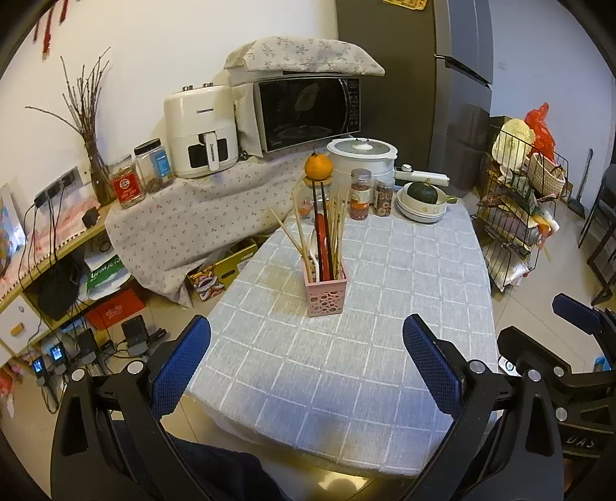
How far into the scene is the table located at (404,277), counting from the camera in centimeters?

Around 51.8 cm.

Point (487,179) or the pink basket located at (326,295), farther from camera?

Point (487,179).

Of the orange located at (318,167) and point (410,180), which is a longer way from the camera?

Point (410,180).

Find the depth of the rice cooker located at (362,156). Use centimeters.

Around 64.1 cm.

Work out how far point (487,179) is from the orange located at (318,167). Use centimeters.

Around 67.1 cm.

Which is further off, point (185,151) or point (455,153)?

Point (455,153).

